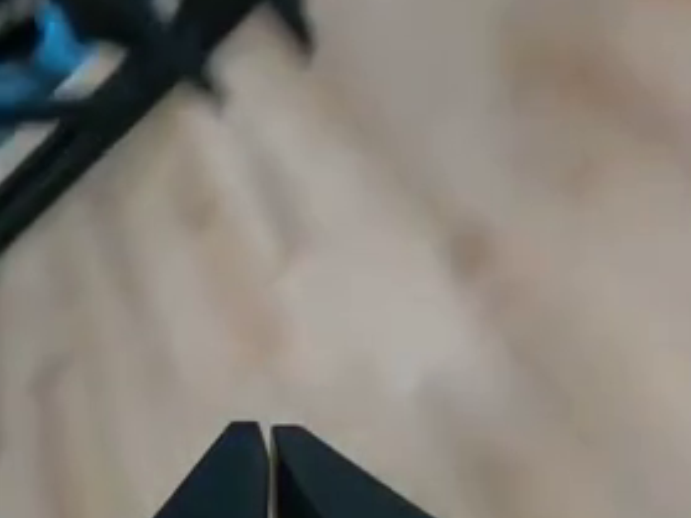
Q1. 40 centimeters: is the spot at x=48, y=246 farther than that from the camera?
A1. Yep.

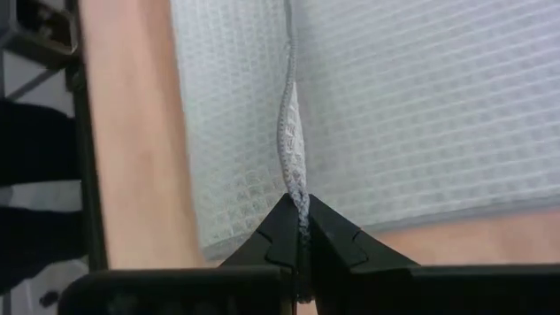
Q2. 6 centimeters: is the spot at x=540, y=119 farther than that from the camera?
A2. Yep.

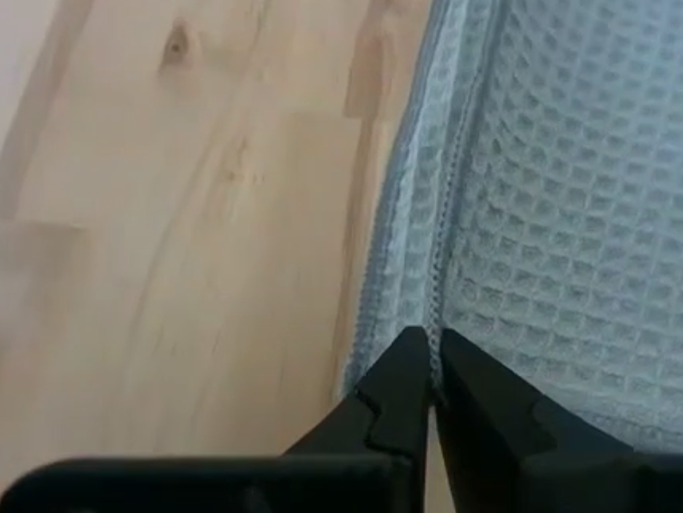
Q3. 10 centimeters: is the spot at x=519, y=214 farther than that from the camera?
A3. Yep.

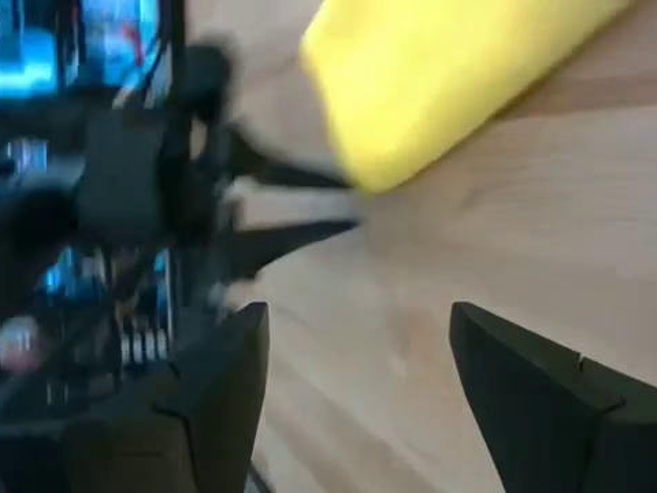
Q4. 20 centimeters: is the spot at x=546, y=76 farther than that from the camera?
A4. Nope.

